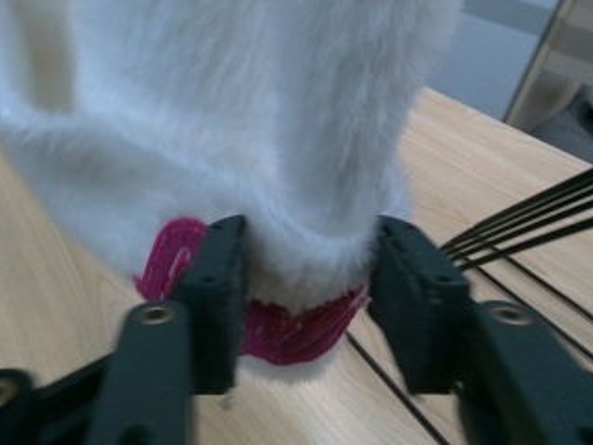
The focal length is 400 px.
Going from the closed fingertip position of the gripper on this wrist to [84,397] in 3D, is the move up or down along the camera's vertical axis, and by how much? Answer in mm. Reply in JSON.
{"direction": "down", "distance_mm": 20}

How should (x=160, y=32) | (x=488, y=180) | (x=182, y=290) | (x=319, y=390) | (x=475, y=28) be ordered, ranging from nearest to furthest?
1. (x=182, y=290)
2. (x=160, y=32)
3. (x=319, y=390)
4. (x=488, y=180)
5. (x=475, y=28)

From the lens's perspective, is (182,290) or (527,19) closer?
(182,290)

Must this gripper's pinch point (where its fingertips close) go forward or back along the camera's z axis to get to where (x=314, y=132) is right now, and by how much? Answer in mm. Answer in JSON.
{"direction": "back", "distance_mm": 22}

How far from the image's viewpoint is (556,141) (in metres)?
1.594

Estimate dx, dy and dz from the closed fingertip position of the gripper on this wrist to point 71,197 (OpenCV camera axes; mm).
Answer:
(-80, -17, 20)

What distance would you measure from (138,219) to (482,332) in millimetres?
105

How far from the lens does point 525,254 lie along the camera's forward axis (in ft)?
1.119

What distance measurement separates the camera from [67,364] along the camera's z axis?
25.0cm

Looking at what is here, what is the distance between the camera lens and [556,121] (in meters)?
1.699

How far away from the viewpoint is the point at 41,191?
5.26 inches

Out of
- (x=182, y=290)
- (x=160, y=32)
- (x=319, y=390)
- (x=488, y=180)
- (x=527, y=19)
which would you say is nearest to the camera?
(x=182, y=290)

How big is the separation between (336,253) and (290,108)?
3.5 cm

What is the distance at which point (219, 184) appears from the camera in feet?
0.351

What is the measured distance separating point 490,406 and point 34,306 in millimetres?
308

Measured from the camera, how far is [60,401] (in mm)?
60

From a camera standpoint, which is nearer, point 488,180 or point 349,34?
point 349,34

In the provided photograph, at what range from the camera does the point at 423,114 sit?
502 millimetres

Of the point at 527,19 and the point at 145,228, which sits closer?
the point at 145,228

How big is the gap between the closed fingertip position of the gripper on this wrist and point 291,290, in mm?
14

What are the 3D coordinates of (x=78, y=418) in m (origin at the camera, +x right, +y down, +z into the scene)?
(-0.034, 0.030, 0.060)

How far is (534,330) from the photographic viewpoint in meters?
0.066

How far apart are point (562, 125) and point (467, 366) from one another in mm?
1967

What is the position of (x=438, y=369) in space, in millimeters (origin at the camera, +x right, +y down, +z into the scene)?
(27, 28, 77)

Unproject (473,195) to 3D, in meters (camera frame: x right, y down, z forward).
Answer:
(0.169, -0.026, 0.394)

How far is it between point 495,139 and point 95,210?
455 millimetres

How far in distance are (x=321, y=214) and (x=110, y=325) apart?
0.764ft
